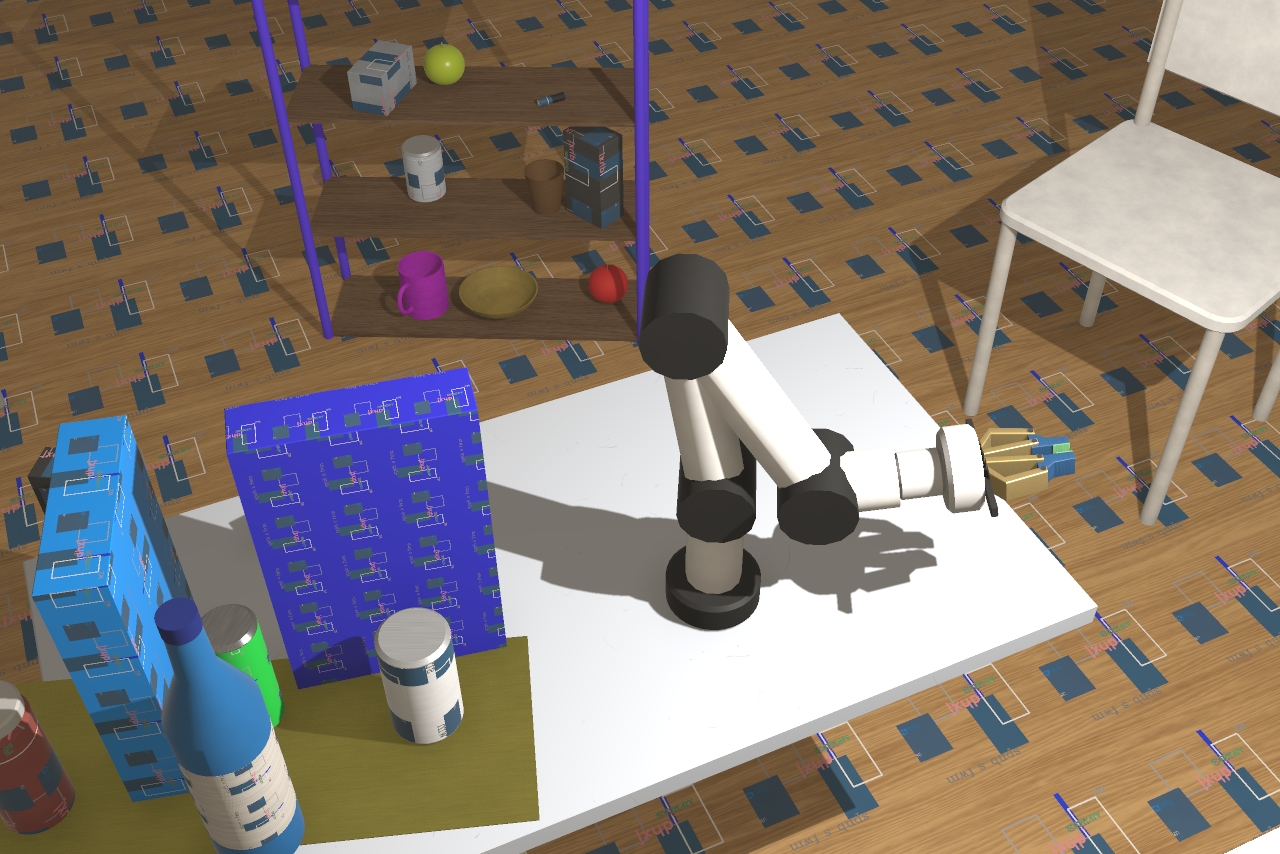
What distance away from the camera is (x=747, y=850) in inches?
76.53

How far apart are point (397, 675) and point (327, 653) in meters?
0.123

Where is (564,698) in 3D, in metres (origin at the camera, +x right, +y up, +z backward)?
(-0.071, -0.254, -1.290)

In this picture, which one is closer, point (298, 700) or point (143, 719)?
point (143, 719)

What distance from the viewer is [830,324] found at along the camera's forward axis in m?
1.683

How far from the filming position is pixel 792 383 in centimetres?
160.6

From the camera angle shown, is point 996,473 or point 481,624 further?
point 481,624

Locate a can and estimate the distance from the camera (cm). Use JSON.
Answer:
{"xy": [419, 674], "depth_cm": 117.9}

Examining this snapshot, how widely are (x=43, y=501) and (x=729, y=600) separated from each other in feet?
2.141

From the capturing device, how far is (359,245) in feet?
9.812

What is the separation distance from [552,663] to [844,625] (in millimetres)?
287

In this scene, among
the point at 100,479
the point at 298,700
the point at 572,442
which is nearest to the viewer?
the point at 100,479

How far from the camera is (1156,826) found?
77.37 inches

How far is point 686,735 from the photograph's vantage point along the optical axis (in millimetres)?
1259

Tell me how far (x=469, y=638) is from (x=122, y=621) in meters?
0.351

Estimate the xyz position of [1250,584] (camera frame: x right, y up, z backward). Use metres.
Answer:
(1.011, -0.261, -2.284)

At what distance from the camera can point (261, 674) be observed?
1213 millimetres

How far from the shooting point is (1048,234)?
222.7 centimetres
